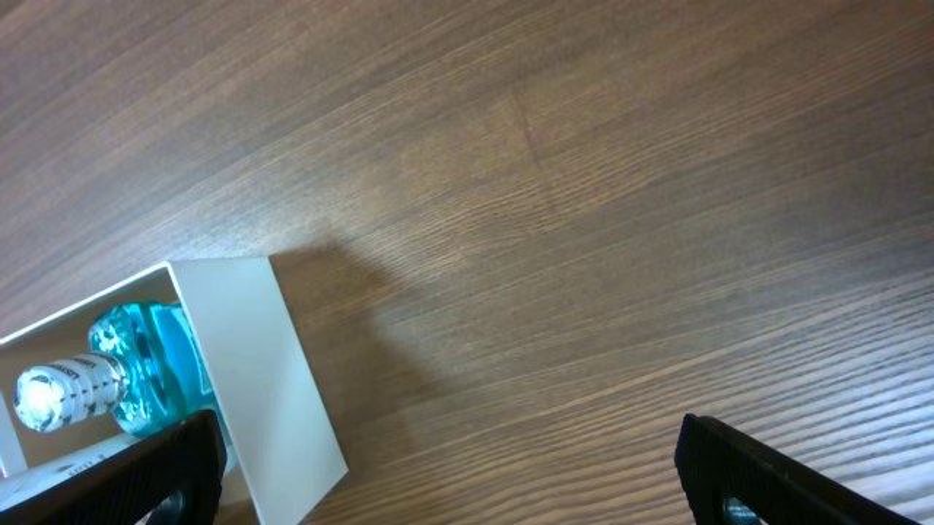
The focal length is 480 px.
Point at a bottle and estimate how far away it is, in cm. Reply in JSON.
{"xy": [137, 379], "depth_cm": 25.3}
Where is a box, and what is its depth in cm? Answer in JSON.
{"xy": [225, 289], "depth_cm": 32.0}
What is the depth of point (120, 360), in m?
0.25
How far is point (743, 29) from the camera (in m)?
0.30
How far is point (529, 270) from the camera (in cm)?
34.0
